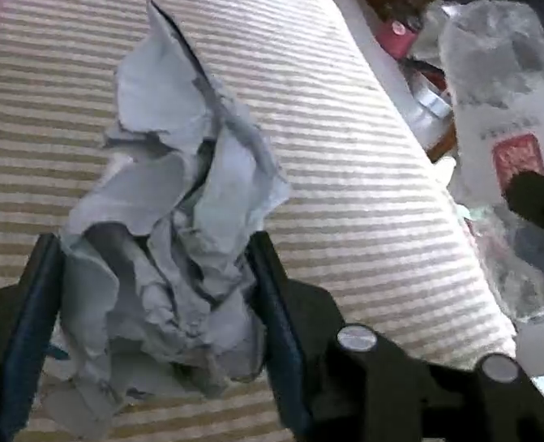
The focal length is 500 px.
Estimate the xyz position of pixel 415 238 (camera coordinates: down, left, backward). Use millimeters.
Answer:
(15, -101, -340)

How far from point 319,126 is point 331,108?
0.100 ft

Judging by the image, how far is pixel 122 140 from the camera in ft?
0.35

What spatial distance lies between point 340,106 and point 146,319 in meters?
0.31

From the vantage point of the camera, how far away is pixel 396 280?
0.31 metres

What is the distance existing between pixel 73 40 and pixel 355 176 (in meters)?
0.20

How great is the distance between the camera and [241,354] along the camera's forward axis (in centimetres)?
10.3

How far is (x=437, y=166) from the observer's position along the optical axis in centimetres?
85.6

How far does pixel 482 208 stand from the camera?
0.21 meters

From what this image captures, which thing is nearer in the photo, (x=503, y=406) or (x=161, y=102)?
(x=503, y=406)

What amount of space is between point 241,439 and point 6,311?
0.15 metres

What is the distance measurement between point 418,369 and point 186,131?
0.07 m

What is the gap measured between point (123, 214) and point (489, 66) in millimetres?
178

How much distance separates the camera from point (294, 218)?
28.8cm

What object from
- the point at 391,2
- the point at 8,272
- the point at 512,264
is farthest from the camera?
the point at 391,2

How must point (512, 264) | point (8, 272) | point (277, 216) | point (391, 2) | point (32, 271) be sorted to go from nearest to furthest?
point (32, 271) < point (8, 272) < point (512, 264) < point (277, 216) < point (391, 2)

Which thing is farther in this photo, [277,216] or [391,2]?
[391,2]

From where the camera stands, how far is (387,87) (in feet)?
7.04

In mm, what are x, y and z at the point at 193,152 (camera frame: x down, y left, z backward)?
(-15, 17, -108)

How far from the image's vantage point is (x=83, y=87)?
0.25 m

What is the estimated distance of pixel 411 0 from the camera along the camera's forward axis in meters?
2.39

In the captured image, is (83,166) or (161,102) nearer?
(161,102)

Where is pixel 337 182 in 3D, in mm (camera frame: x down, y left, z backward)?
(-24, -43, -327)
